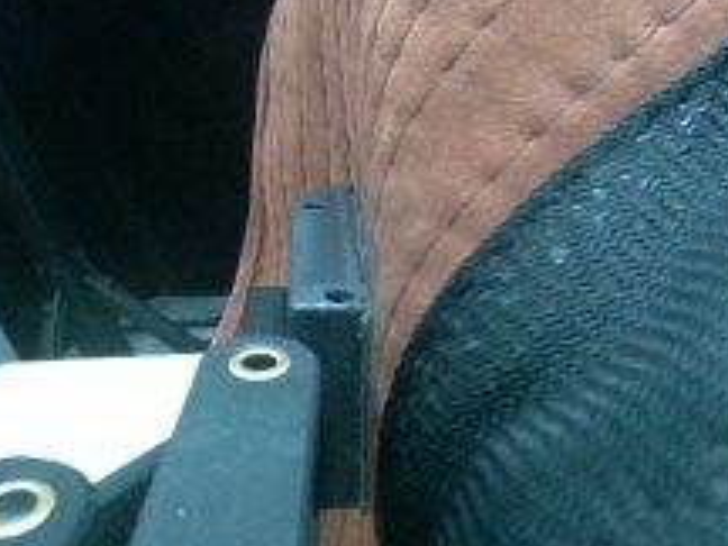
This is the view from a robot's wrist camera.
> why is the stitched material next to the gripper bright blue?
it's not blue, the stitched material is brown.
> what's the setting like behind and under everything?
there's a flat white surface at the lower left with a very dark background behind it.
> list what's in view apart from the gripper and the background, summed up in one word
fabric
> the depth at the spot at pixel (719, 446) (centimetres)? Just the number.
6
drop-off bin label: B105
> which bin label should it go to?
bin B105
